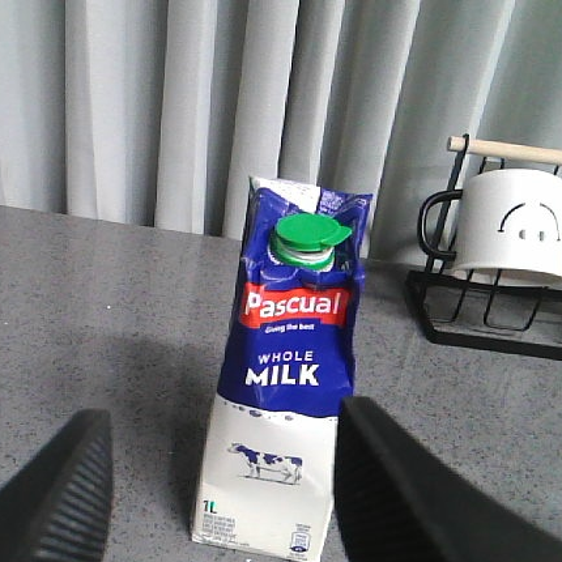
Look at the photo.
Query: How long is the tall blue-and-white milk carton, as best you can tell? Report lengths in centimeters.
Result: about 20.5 centimetres
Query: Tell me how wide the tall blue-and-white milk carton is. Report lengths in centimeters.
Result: about 6.4 centimetres
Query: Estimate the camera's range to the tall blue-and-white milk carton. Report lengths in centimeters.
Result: about 31.0 centimetres
